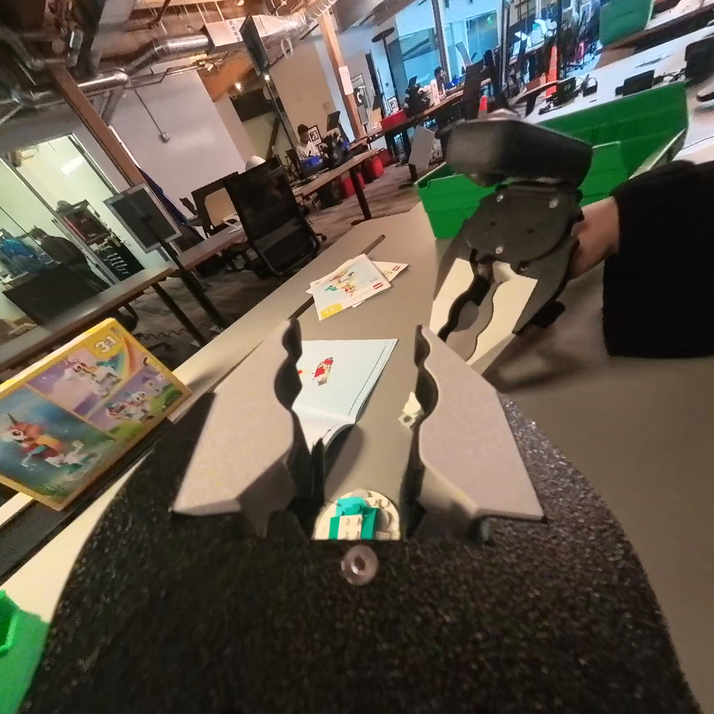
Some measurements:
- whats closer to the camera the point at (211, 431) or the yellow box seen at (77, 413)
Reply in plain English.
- I'd say the point at (211, 431).
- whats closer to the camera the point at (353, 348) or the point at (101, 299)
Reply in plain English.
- I'd say the point at (353, 348).
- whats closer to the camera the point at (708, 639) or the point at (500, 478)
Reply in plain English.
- I'd say the point at (500, 478).
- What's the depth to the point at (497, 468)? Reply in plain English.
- Close to 2.8 in.
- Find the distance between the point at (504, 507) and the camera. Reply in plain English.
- 2.5 in from the camera.
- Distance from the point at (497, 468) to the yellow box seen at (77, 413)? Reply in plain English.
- My estimate is 18.3 in.
